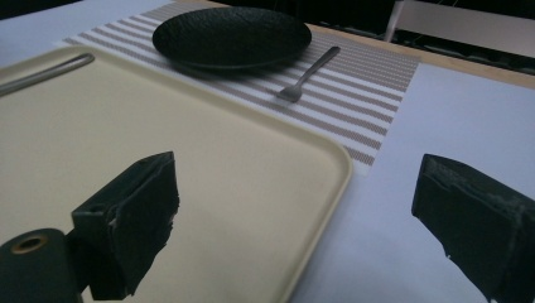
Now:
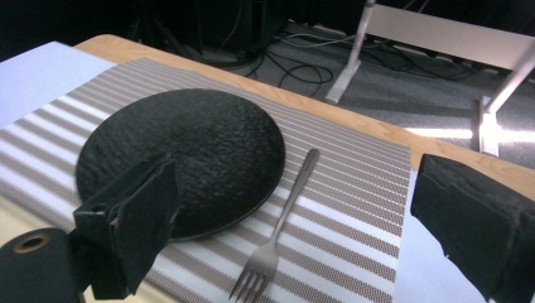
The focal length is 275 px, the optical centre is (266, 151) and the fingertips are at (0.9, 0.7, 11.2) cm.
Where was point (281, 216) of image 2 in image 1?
[303, 75]
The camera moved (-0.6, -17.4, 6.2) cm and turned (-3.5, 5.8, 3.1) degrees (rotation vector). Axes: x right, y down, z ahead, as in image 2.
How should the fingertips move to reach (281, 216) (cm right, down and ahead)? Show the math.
Match in image 1: (303, 75)
Lens distortion: small
Corrected for the turn = (303, 75) rotated by (3.5, -5.8, -3.1) degrees = (271, 56)
Parallax in y = 56 - 216 = -160 px
Pixels from centre = 56 - 151 = -95 px
Depth = (focal length × move down - pixels from centre × move ahead) / parallax = (275 × (-17.4) - (-95) × 6.2) / (-160) = (-4785 - (-589)) / (-160) = -4196 / (-160) = 26.2 cm
Right of the camera = (x - centre x) × depth / focal length = (281 - 266) × 26.2 / 275 = 1.4 cm
Down from the camera = (y - centre y) × depth / focal length = (216 - 151) × 26.2 / 275 = 6.2 cm
Offset = (right, down, depth) - fingertips = (1.4, 6.2, 26.2) - (0.9, 0.7, 11.2) = (0.5, 5.5, 15.0) cm
Between the fingers? no
